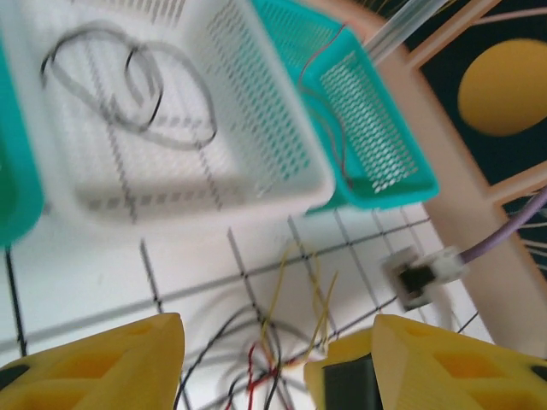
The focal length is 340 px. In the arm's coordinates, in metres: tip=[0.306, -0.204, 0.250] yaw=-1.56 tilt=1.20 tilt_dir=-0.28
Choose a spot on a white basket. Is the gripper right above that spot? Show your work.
White basket: pixel (108, 179)
Where the gripper would land: (88, 407)
Gap right in the image ≈ -0.042 m (measured parallel to the ground, though from here the point appears right of the landing spot)
Gap up in the image ≈ 0.183 m
Image right, in the arm's axes = (cos(yaw), sin(yaw)) = (cos(-1.56), sin(-1.56)) = (0.011, -1.000)
Image up, in the arm's axes = (-sin(yaw), cos(yaw)) = (1.000, 0.011)
Move = gap right × image right + gap up × image up = -0.042 × (0.011, -1.000) + 0.183 × (1.000, 0.011) = (0.183, 0.044) m
Target = tip + move = (0.306, -0.204) + (0.183, 0.044) = (0.489, -0.160) m
Length of the move = √(0.183² + 0.044²) = 0.188 m
Lined up (within 0.02 m)? 0.188 ≥ 0.02, so no
